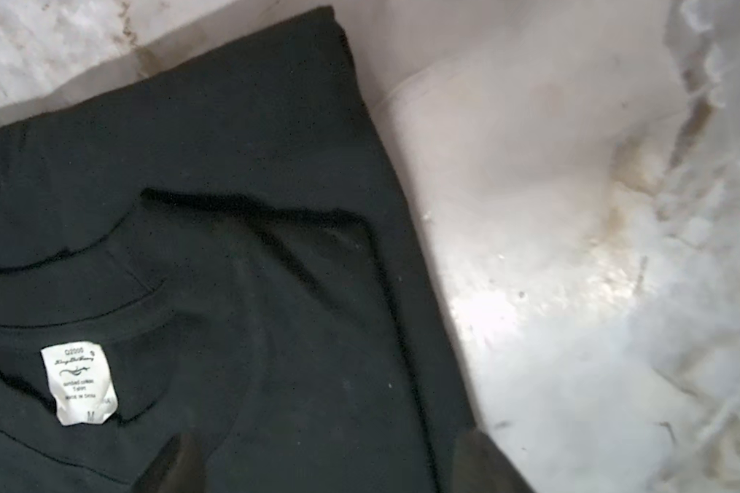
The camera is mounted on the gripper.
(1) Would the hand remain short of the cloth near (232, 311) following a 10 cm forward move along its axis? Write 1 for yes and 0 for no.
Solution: 0
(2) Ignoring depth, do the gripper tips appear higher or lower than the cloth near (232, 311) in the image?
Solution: Lower.
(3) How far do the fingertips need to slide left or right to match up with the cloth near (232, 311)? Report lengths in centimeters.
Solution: 3.3 cm left.
